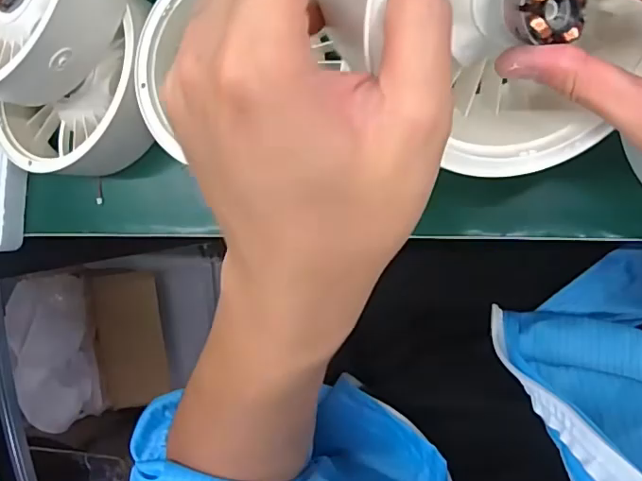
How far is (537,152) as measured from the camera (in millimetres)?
226

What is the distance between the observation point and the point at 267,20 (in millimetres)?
139

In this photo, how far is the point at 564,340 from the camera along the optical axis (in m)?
0.341

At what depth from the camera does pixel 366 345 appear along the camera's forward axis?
1.762 ft

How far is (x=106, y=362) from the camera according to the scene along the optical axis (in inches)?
40.58

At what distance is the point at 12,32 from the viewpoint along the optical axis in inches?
12.81

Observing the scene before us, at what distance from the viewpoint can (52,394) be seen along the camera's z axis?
2.913 feet

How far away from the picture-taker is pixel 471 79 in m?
0.235
